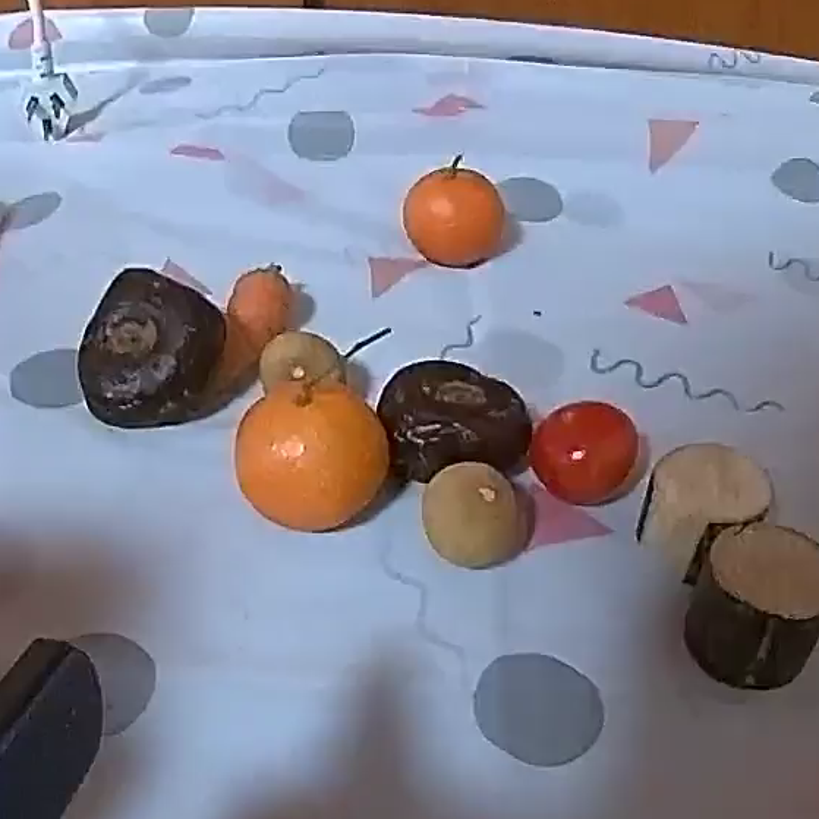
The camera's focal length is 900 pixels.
From where this photo was taken, how far away is the small orange? -> Roughly 33.8 cm from the viewpoint.
Could you estimate how far the red tomato is from the camera? -> Depth: 24.7 cm.
Is the red tomato more than 6 cm wide, edge to edge? -> no
how wide the small orange is? -> Probably around 4.0 cm.
